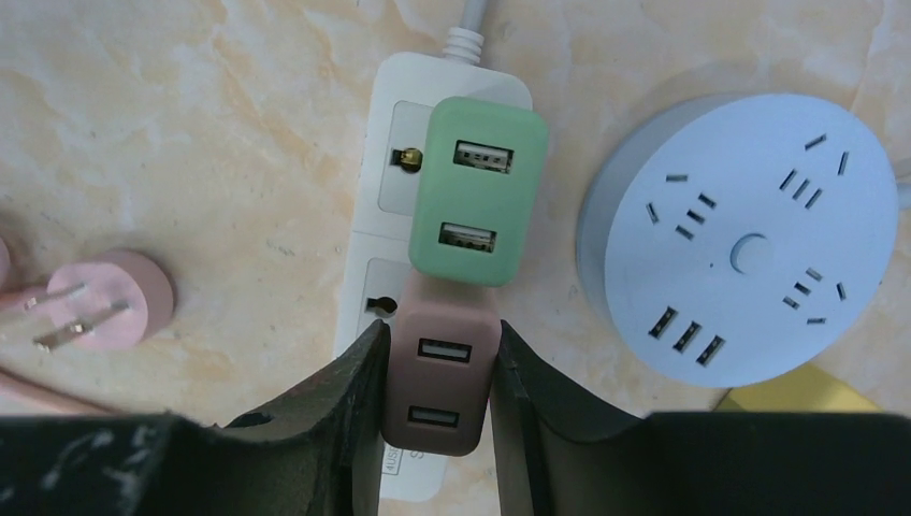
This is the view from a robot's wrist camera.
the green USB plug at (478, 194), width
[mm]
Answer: It measures about 26 mm.
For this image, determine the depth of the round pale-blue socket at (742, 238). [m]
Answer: Its depth is about 0.161 m.
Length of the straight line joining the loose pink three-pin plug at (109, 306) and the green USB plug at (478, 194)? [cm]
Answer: About 14.4 cm.
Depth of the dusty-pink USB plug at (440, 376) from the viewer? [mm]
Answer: It's roughly 115 mm from the lens.
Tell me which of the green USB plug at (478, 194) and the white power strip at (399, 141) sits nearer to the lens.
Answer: The nearer one is the green USB plug.
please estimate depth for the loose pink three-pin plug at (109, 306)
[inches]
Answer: Its depth is about 6.4 in.
